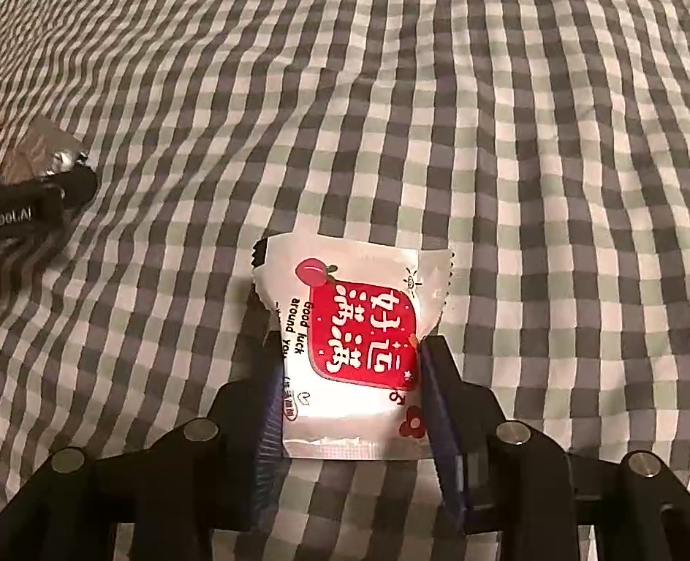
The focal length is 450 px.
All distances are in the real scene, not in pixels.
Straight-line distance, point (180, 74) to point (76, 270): 12.1 centimeters.
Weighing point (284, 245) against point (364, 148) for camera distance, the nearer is point (284, 245).
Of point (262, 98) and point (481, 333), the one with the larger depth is point (262, 98).
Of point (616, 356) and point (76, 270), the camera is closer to point (616, 356).
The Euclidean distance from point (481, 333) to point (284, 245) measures 6.9 centimeters.
